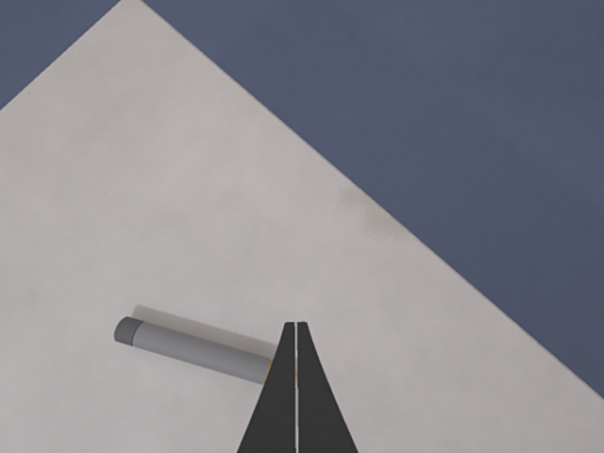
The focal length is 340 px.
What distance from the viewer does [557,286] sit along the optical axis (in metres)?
0.888

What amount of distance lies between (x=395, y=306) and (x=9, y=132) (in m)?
0.322

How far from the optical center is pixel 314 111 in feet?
3.152

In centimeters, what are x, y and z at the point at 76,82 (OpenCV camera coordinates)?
(-17.8, -11.4, 26.6)

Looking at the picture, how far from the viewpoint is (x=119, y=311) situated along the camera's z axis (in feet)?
0.789

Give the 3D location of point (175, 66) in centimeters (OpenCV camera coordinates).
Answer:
(-10.1, -12.7, 26.7)

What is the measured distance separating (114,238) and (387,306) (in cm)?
20.6

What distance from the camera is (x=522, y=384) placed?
232 mm

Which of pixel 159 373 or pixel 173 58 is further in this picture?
pixel 173 58

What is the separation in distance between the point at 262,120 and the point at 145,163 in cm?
9.5

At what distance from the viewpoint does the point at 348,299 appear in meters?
0.241

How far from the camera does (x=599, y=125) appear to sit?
951mm

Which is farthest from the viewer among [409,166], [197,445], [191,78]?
[409,166]

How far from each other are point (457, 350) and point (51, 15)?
4.478 ft

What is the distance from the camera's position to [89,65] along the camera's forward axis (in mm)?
268

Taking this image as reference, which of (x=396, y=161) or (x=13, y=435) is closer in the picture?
(x=13, y=435)

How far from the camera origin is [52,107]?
263 mm
